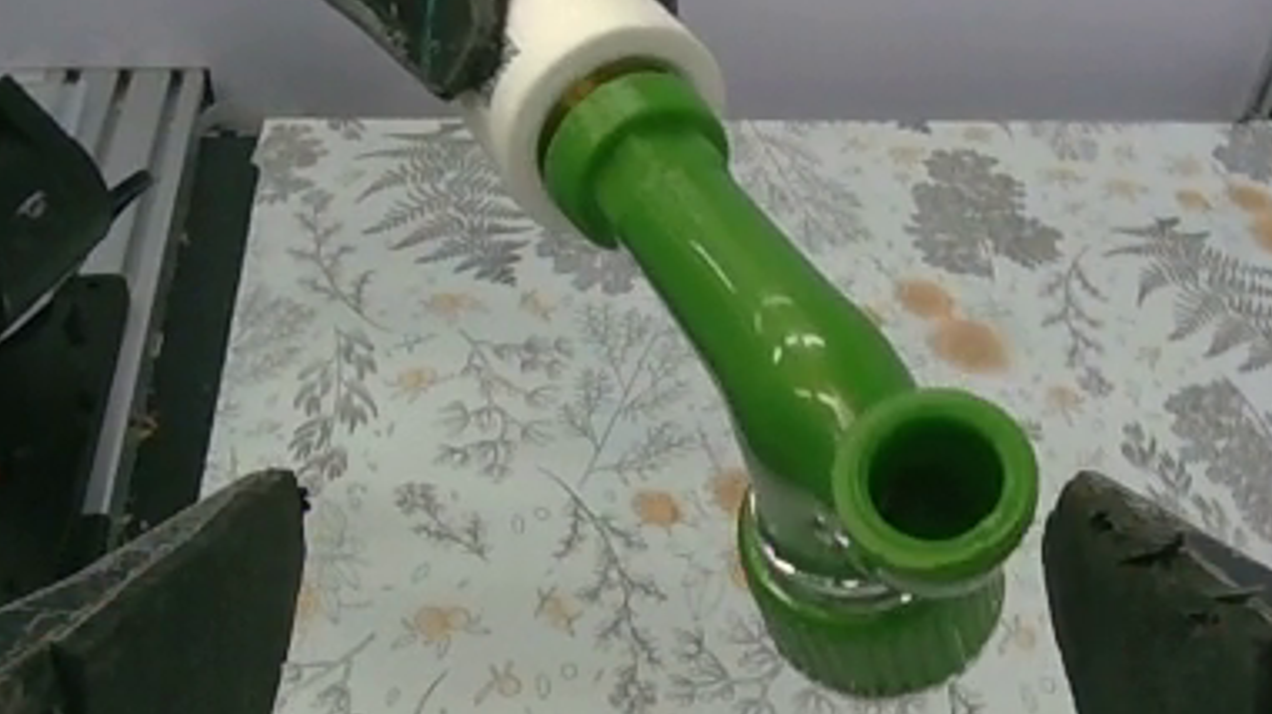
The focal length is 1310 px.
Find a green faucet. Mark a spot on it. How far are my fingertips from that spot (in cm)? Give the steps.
Where the fingertips would meet: at (670, 506), depth ≈ 14.9 cm
Green faucet: at (889, 498), depth ≈ 13.7 cm
Ahead = object depth − fingertip depth = 13.7 − 14.9 = -1.2 cm
Right of the fingertips ≈ 2.3 cm
Down from the fingertips ≈ -0.2 cm
Distance = √(ahead² + right² + down²) = √((-1.2)² + 2.3² + (-0.2)²) = 2.6 cm
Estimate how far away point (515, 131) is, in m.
0.191
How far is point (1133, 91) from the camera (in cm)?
91.4
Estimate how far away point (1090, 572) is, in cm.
13.6
